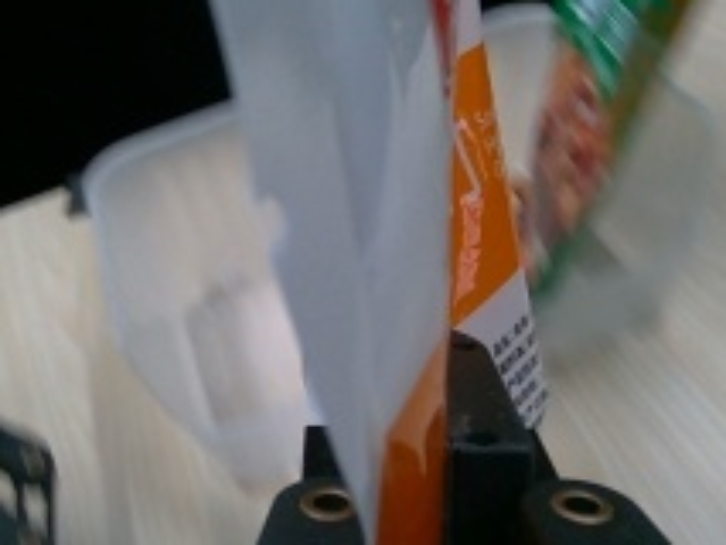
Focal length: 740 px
Question: Is pixel (639, 66) further away from the camera than pixel (676, 318)? Yes or no?
Answer: no

Question: Need depth of pixel (86, 270) from the camera. Give it in inches.
Answer: I'd estimate 16.8 in.

Question: Tell me the distance between the camera and pixel (182, 199). Give it in inches.
Answer: I'd estimate 14.0 in.

